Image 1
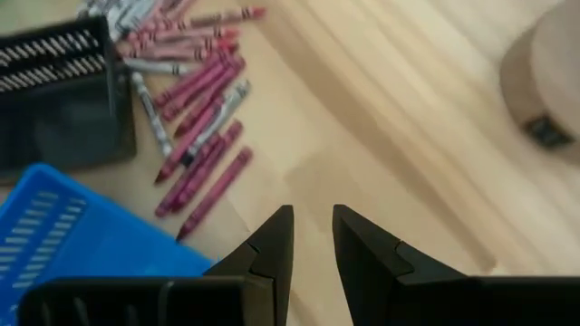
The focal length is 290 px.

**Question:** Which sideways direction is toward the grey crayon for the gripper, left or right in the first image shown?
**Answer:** left

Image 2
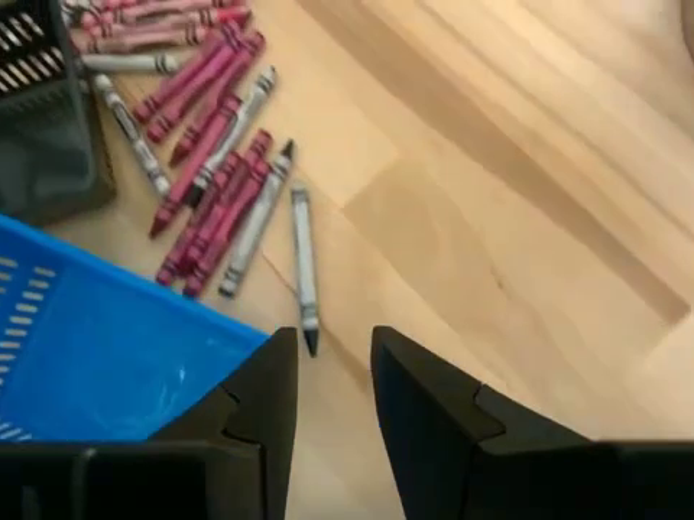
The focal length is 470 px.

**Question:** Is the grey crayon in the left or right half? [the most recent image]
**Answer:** left

